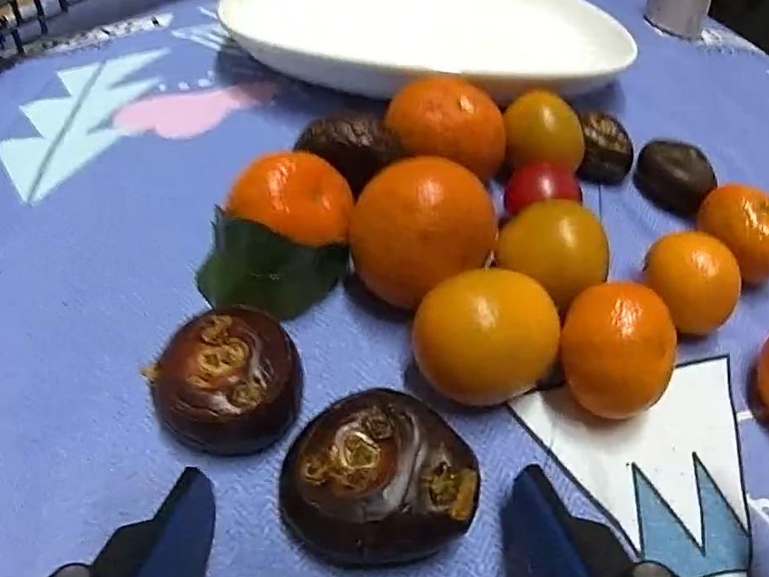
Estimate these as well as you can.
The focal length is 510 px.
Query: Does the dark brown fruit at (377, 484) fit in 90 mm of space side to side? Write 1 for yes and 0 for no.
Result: 1
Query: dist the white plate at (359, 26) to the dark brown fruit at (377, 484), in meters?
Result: 0.305 m
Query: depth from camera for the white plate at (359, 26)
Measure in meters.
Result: 0.295 m
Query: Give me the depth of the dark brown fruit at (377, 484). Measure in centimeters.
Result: 10.7 cm
